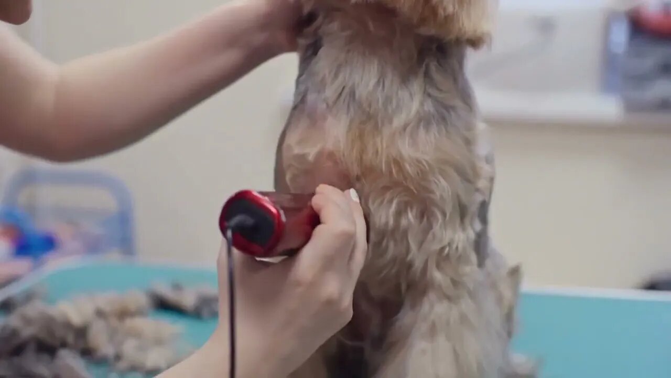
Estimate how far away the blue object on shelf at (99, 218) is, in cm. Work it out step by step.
Endpoints: (2, 202), (133, 213)
True size: about 37.9 cm
Apparent size = sqrt((133 - 2)^2 + (213 - 202)^2) = 131 px
Focal length: about 730 px
Distance from the camera = focal length * true size / apparent size = 730 * 37.9 / 131 = 211.2 cm
